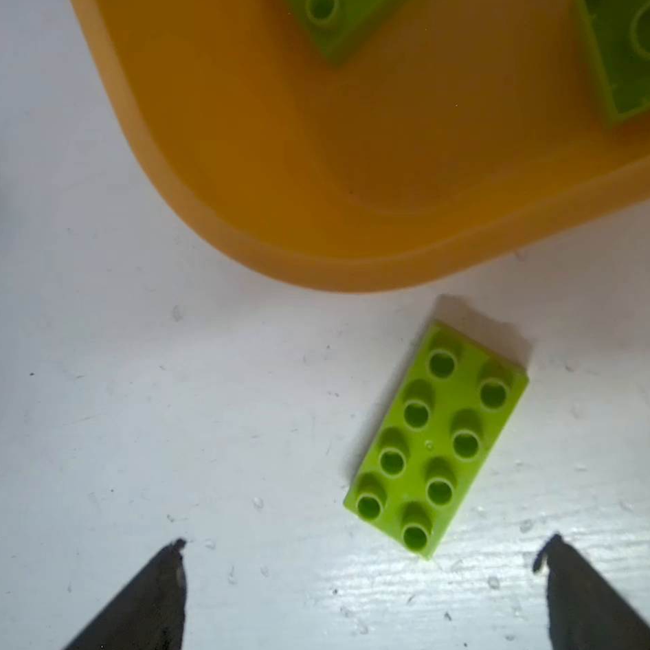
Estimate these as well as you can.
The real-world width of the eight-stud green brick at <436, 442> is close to 32 millimetres.
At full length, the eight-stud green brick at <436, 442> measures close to 66 millimetres.
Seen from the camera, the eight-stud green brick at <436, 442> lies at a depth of 140 millimetres.
